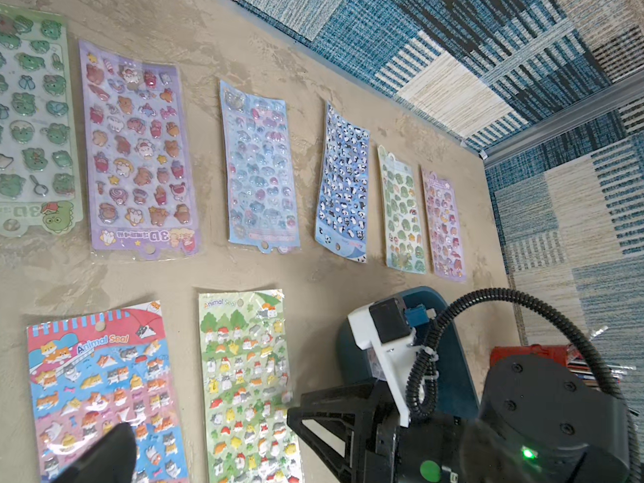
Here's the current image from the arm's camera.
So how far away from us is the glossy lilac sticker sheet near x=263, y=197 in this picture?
15.6 inches
